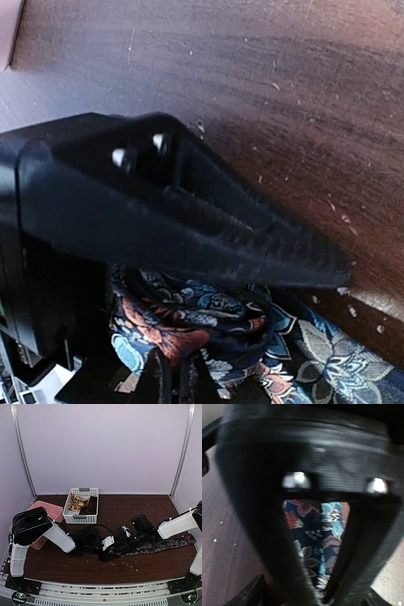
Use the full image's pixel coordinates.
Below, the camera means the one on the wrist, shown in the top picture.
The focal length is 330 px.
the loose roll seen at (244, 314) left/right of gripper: Right
